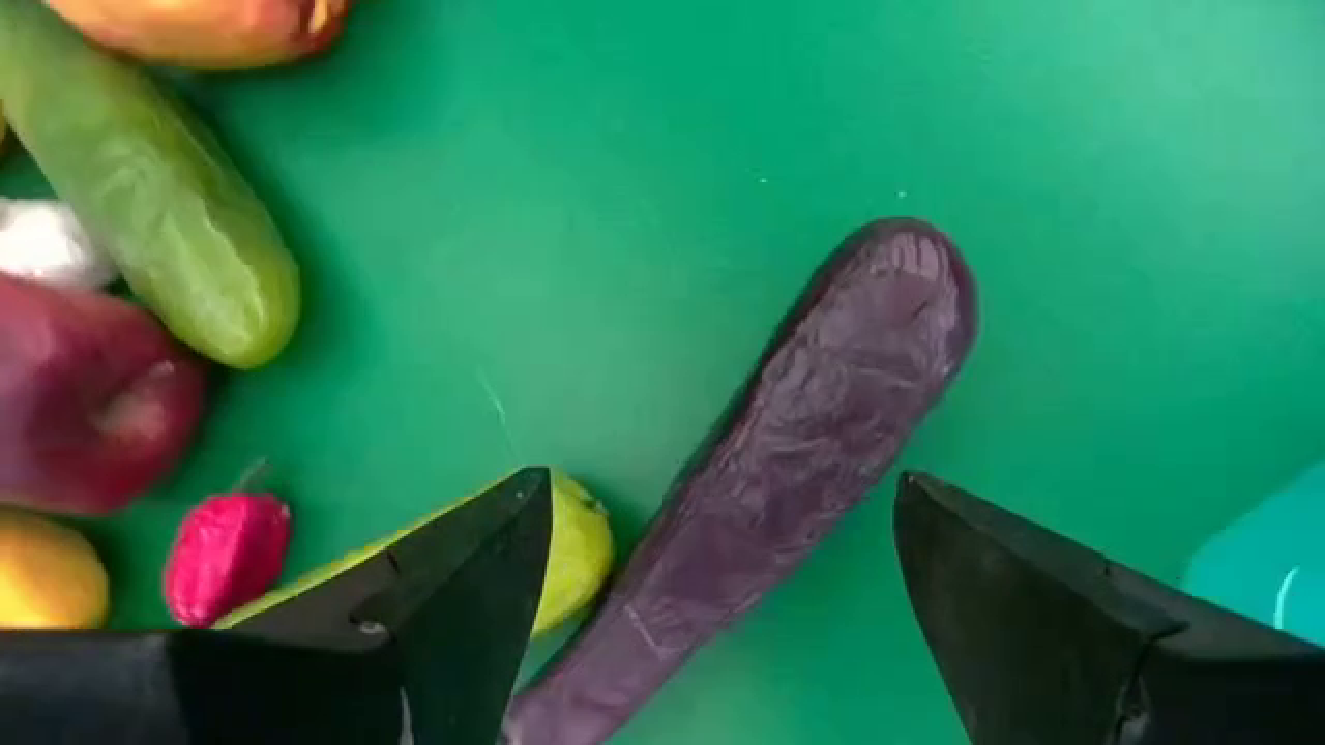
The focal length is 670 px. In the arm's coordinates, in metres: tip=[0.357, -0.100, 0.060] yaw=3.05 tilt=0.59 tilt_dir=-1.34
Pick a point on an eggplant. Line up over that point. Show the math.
Eggplant: pixel (798, 466)
Spot straight below the gripper: (752, 500)
Error right in the picture ≈ 0.010 m
Error up in the picture ≈ 0.007 m
Picture right, in the arm's axes = (cos(yaw), sin(yaw)) = (cos(3.05), sin(3.05)) = (-0.996, 0.091)
Picture up, in the arm's axes = (-sin(yaw), cos(yaw)) = (-0.091, -0.996)
Move = error right × picture right + error up × picture up = 0.010 × (-0.996, 0.091) + 0.007 × (-0.091, -0.996) = (-0.011, -0.006) m
Goal = tip + move = (0.357, -0.100) + (-0.011, -0.006) = (0.346, -0.106) m
Distance to move = √((-0.011)² + (-0.006)²) = 0.013 m
Already lined up (within 0.02 m)? 0.013 < 0.02, so yes
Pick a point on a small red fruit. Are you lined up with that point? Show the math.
Small red fruit: pixel (224, 555)
Spot straight below the gripper: (752, 500)
Error right in the picture ≈ -0.145 m
Error up in the picture ≈ -0.015 m
Picture right, in the arm's axes = (cos(yaw), sin(yaw)) = (cos(3.05), sin(3.05)) = (-0.996, 0.091)
Picture up, in the arm's axes = (-sin(yaw), cos(yaw)) = (-0.091, -0.996)
Move = error right × picture right + error up × picture up = -0.145 × (-0.996, 0.091) + (-0.015) × (-0.091, -0.996) = (0.146, 0.002) m
Goal = tip + move = (0.357, -0.100) + (0.146, 0.002) = (0.503, -0.098) m
Distance to move = √(0.146² + 0.002²) = 0.146 m
Lined up (within 0.02 m)? 0.146 ≥ 0.02, so no
